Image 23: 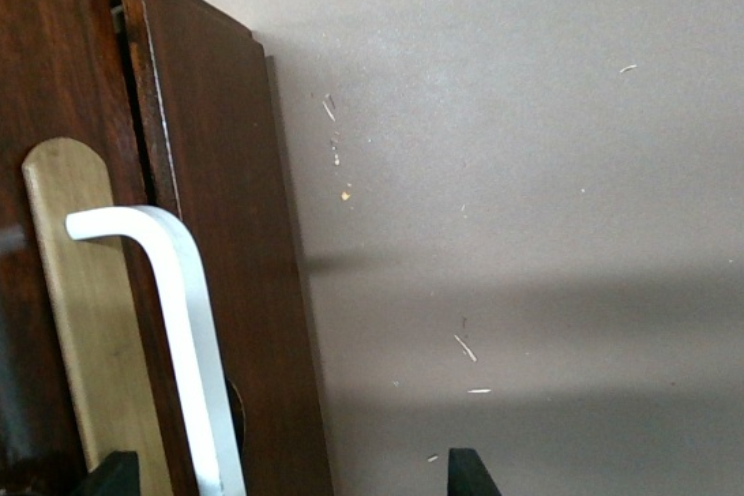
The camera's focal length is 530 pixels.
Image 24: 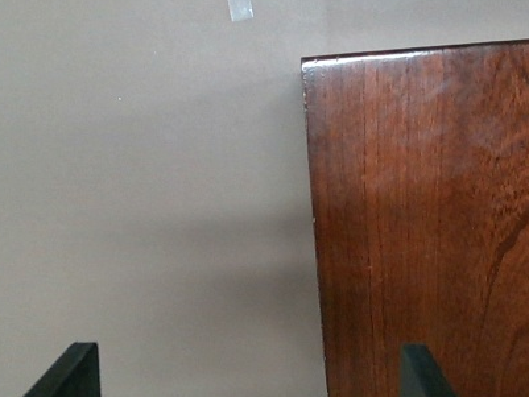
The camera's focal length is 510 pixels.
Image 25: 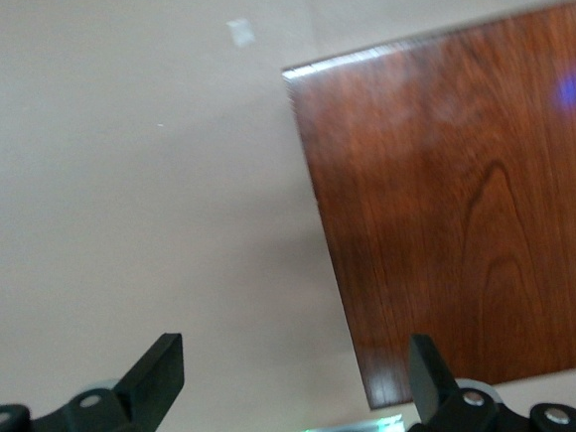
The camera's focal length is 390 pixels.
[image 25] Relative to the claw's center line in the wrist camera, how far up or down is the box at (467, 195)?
up 50 mm
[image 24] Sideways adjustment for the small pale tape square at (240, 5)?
left 35 mm
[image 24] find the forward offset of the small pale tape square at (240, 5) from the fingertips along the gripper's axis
398 mm
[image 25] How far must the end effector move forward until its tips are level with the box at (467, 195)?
174 mm
